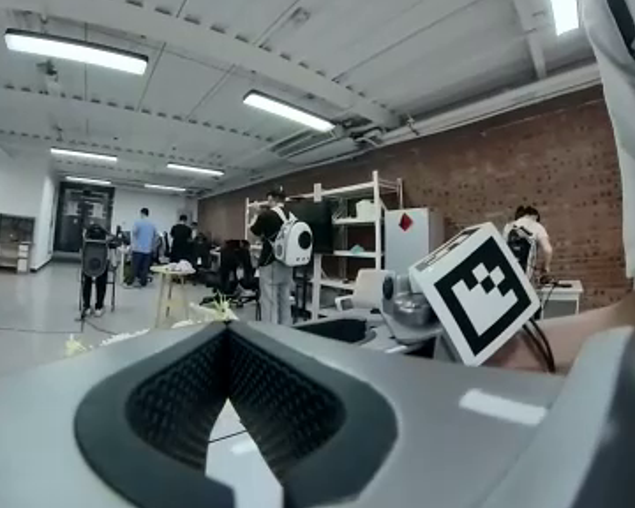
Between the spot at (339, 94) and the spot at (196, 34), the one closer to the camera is the spot at (196, 34).
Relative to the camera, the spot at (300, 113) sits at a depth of 2.65 meters.
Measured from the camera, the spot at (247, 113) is 3.30 meters away.
